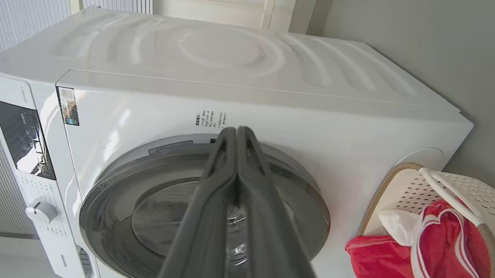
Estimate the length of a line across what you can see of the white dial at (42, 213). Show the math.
Physical span ≈ 5.3 cm
Edge pixels: (30, 203), (51, 220)
Span in pixels = sqrt((51 - 30)^2 + (220 - 203)^2) = 27 px
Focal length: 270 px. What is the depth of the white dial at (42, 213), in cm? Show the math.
Distance = focal length * physical span / span in pixels = 270 * 5.3 / 27 = 53.0 cm
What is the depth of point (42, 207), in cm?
53.2
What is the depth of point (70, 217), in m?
0.549
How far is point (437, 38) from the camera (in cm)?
58.1
